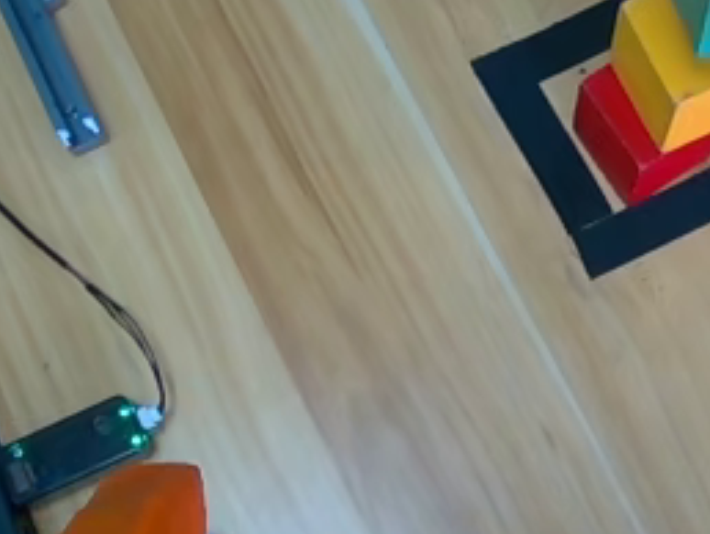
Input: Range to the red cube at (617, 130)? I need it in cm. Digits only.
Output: 38.7
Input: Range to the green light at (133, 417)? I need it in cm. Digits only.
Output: 40.8
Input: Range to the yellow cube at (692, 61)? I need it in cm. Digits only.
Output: 34.8
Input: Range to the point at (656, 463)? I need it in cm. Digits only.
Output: 38.9
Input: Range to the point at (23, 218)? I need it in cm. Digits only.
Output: 44.9
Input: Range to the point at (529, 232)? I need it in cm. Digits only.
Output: 42.2
